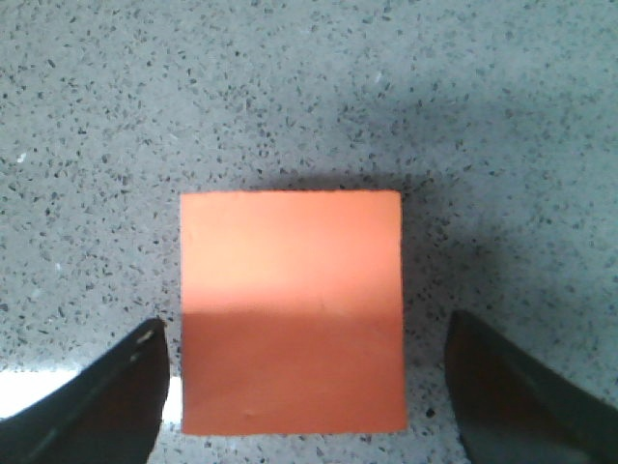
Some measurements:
> Which has the larger distance to the camera, the point at column 335, row 195 or the point at column 93, row 202? Answer in a sentence.
Out of the point at column 335, row 195 and the point at column 93, row 202, the one further from the camera is the point at column 93, row 202.
> How far into the scene is the point at column 388, row 156, counting from the camera? Answer in a sentence.
The camera sees the point at column 388, row 156 at a depth of 0.192 m.
> Please report the distance between the lens and the point at column 66, row 203. Answer in a sentence.
The z-distance from the camera to the point at column 66, row 203 is 0.184 m.
> Is the point at column 90, row 126 nearer than 0.3 m to the camera or not?
Yes
